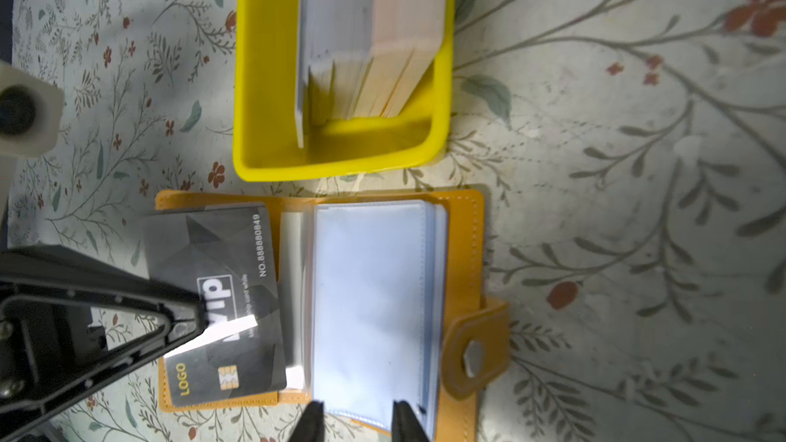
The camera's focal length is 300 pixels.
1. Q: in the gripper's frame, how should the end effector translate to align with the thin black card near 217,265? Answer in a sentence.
It needs 6.3 cm to the left and 2.1 cm up.
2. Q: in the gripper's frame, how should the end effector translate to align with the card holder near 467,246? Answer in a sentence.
It needs 4.5 cm to the right and 3.5 cm up.
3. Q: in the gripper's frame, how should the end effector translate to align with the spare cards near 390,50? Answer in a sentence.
It needs 1.1 cm to the right and 9.8 cm up.
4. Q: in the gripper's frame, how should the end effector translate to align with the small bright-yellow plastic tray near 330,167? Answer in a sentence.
It needs 0.9 cm to the left and 6.4 cm up.
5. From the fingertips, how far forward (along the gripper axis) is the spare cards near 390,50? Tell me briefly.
4.8 cm in the pointing direction.
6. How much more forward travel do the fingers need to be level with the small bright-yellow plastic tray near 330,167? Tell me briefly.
4.9 cm in the pointing direction.
